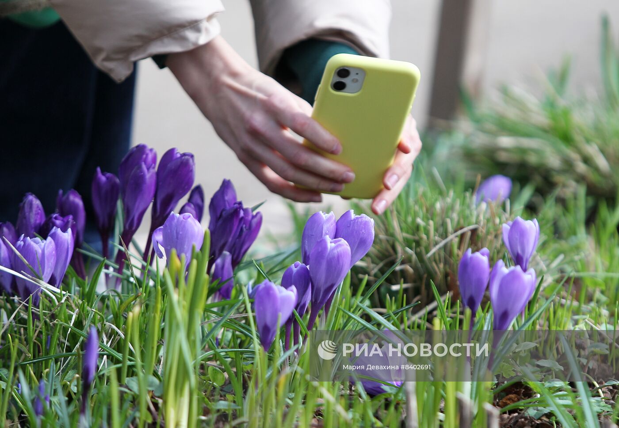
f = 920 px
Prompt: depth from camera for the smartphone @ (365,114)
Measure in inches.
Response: 37.0 inches

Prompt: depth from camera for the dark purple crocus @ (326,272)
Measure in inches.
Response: 27.8 inches

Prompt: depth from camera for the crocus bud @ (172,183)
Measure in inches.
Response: 32.9 inches

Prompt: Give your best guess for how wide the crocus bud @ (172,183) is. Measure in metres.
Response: 0.032 metres

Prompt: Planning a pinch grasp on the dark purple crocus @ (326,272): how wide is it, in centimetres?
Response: 2.8 centimetres

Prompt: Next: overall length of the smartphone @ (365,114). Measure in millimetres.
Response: 142 millimetres

